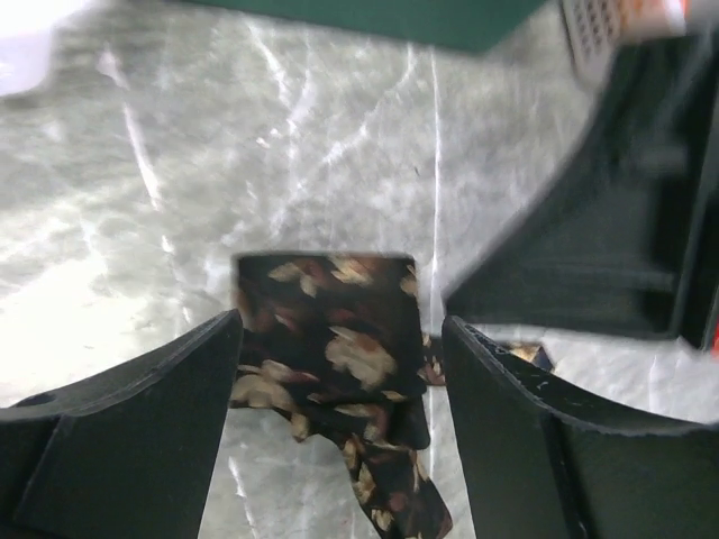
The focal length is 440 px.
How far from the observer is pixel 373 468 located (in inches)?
9.23

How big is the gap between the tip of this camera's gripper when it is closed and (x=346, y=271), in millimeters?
66

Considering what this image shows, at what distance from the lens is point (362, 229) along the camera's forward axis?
28.6cm

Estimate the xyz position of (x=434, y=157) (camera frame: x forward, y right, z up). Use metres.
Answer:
(0.317, 0.055, 0.083)

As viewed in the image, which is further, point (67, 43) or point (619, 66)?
point (67, 43)

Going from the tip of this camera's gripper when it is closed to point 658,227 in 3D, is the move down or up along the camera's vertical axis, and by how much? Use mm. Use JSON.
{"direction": "up", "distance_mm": 33}

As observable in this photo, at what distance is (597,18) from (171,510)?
1.404 feet

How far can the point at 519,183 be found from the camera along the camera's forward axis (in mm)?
344

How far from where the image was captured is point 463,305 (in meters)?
0.172

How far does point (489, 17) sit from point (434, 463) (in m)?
0.299

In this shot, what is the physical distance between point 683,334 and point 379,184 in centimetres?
19.3

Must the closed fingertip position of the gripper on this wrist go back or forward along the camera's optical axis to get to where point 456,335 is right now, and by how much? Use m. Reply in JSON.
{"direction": "back", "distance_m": 0.019}

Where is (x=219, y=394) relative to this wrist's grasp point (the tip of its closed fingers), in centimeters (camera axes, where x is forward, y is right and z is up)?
(-2.1, -3.5, -1.8)

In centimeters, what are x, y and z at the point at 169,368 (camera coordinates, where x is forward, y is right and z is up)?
(9.5, -4.1, -2.1)

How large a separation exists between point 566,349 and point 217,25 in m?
0.333

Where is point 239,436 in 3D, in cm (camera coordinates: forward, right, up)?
(23.9, -6.4, -8.9)

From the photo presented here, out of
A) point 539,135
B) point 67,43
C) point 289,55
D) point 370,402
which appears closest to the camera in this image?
point 370,402

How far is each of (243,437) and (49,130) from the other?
192 mm

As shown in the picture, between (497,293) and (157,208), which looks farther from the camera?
(157,208)

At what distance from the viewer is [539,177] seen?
13.90 inches

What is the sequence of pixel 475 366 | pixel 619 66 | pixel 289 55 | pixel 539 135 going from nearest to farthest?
pixel 475 366
pixel 619 66
pixel 289 55
pixel 539 135

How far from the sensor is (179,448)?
0.100 meters

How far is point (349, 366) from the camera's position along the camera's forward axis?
206 mm

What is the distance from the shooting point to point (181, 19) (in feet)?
0.859

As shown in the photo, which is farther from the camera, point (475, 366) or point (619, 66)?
point (619, 66)

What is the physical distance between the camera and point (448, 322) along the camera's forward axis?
143 millimetres

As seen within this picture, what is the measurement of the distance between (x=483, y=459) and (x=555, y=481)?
0.040 metres
